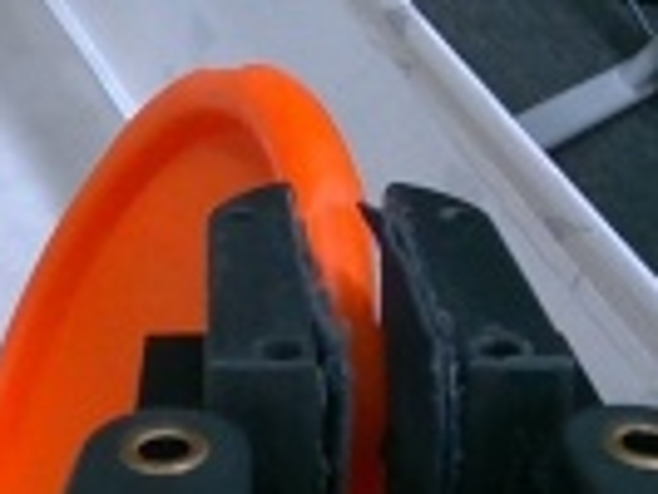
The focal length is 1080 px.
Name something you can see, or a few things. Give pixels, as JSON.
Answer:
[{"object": "orange plate", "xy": [86, 318]}]

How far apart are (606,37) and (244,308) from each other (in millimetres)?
1820

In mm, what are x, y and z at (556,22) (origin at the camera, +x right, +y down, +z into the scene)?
(370, -371, 1780)

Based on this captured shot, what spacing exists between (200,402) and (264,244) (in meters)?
0.020

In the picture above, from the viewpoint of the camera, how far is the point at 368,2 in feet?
1.273

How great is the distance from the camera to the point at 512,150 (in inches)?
14.36

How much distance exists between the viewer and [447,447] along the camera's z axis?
82 mm

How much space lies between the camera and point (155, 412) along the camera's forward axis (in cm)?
7.7

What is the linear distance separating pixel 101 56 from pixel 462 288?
465mm

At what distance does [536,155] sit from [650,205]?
1362 mm

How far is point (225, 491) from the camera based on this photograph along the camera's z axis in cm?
6.9

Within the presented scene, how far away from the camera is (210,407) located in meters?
0.081

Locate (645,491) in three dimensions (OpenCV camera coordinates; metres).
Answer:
(0.020, 0.015, 0.070)

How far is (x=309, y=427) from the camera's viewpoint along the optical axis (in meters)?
0.082

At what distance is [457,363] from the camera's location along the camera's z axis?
8.2 centimetres
